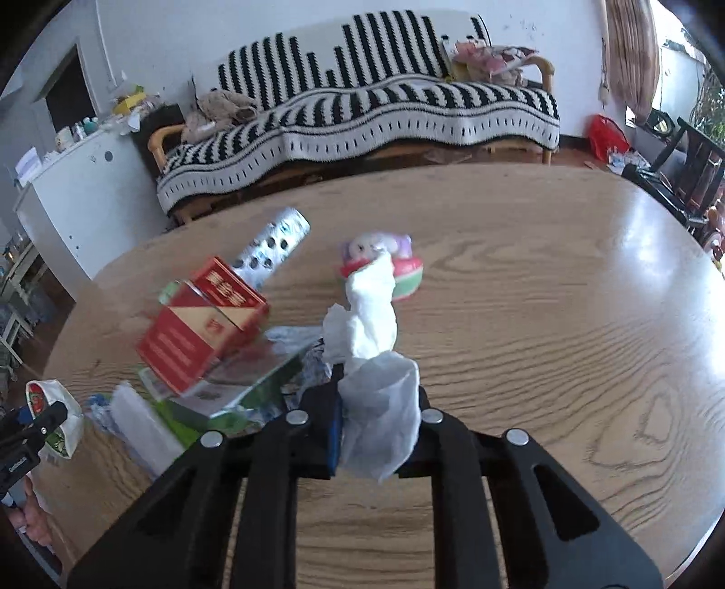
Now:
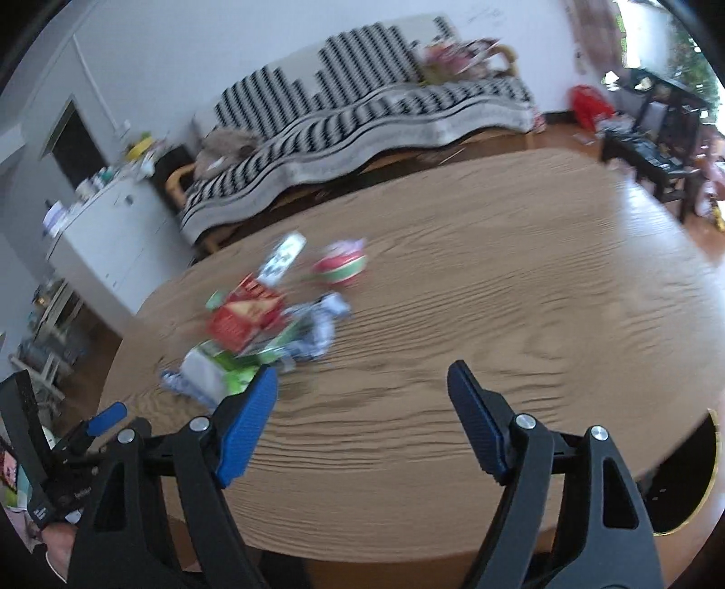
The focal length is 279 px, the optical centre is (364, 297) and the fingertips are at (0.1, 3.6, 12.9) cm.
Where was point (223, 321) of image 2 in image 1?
[164, 337]
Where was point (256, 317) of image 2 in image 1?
[218, 337]
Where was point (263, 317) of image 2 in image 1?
[229, 340]
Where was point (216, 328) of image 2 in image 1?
[152, 348]
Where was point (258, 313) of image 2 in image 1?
[221, 331]
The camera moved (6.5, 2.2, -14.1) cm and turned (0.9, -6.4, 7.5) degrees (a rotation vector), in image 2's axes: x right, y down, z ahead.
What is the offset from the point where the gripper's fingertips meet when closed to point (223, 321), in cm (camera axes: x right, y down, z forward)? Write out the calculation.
In image 1: (164, 337)
Lens distortion: too large to triangulate
Estimated depth ≈ 30.0 cm
Right of the camera ≈ -16.7 cm
Down from the camera ≈ 2.9 cm
From the fingertips = (right, down, depth) − fingertips = (-16.7, 2.9, 30.0) − (0.1, 3.6, 12.9) = (-16.8, -0.7, 17.1) cm
Between the fingers? no
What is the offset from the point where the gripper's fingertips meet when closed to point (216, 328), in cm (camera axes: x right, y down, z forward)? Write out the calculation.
In image 1: (152, 348)
Lens distortion: too large to triangulate
Estimated depth ≈ 29.4 cm
Right of the camera ≈ -17.5 cm
Down from the camera ≈ 3.7 cm
From the fingertips = (right, down, depth) − fingertips = (-17.5, 3.7, 29.4) − (0.1, 3.6, 12.9) = (-17.6, 0.1, 16.5) cm
Between the fingers? no
